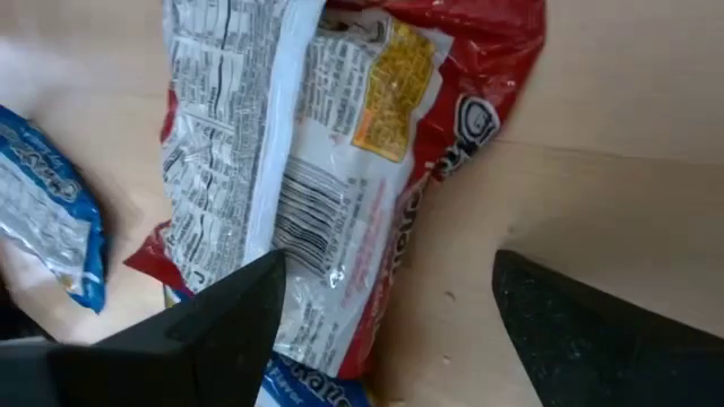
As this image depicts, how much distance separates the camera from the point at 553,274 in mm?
86

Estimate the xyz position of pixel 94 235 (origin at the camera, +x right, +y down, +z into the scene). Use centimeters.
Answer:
(-17.8, 2.1, 24.3)

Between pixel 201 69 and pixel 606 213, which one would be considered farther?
pixel 201 69

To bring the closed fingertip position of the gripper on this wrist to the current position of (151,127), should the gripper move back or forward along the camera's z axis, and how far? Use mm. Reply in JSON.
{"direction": "forward", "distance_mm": 79}

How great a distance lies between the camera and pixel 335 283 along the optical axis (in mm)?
100

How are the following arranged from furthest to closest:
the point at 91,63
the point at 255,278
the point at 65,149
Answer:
the point at 65,149, the point at 91,63, the point at 255,278

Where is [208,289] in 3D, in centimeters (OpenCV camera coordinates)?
(-3.2, 1.8, 7.6)

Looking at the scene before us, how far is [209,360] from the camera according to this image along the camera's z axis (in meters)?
0.062

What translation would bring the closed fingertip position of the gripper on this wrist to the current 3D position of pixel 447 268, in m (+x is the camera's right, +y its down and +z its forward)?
(0.017, 0.002, 0.009)

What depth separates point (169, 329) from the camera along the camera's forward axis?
6.0 centimetres

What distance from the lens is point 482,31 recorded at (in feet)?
0.279

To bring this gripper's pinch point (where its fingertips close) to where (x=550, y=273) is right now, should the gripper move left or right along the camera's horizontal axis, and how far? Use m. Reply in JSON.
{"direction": "right", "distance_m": 0.034}

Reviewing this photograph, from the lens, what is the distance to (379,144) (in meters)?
0.088

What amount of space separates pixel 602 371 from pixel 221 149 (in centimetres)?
11.1

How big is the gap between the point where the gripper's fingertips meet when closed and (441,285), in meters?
0.022

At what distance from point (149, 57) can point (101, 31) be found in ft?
0.141

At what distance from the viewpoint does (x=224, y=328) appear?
0.217 ft

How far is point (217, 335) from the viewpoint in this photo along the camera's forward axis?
6.4cm

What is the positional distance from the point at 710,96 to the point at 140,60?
210mm

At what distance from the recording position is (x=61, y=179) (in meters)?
0.243

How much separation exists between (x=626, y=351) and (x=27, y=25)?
1.097 feet

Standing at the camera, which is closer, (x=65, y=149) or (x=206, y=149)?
(x=206, y=149)

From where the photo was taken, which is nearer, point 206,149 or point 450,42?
point 450,42

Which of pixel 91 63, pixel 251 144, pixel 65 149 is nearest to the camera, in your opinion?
pixel 251 144

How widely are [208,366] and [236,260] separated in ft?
0.184

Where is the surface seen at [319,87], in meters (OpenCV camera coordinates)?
(-0.010, -0.028, 0.088)
